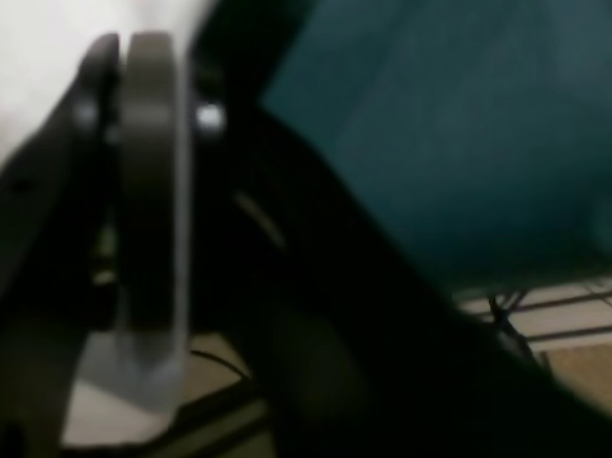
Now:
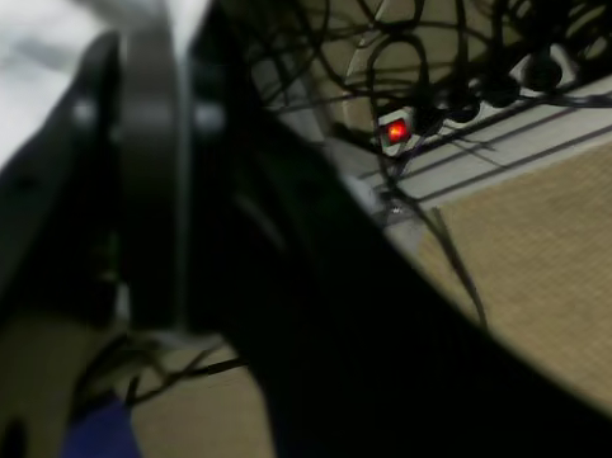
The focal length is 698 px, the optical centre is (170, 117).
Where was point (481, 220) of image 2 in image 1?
[599, 374]
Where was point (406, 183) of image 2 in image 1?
[517, 317]
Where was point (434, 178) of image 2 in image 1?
[552, 319]
